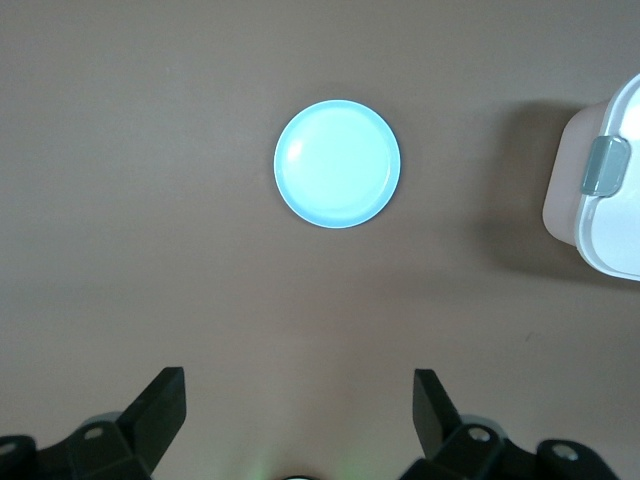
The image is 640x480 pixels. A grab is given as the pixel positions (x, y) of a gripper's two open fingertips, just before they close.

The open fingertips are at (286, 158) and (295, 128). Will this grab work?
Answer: No

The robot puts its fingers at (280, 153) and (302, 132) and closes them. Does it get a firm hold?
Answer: No

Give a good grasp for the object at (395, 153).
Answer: [[319, 92], [330, 138]]

